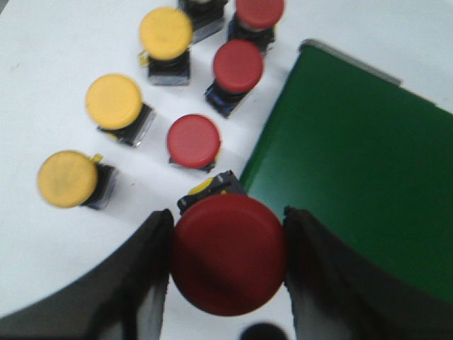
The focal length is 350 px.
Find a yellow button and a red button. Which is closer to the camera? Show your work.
Yellow button: at (165, 27), depth ≈ 25.1 cm
Red button: at (228, 256), depth ≈ 11.1 cm
Depths: 11.1 < 25.1
Closer: red button
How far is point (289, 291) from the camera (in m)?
0.118
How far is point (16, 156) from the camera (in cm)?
30.3
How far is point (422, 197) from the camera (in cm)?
25.6
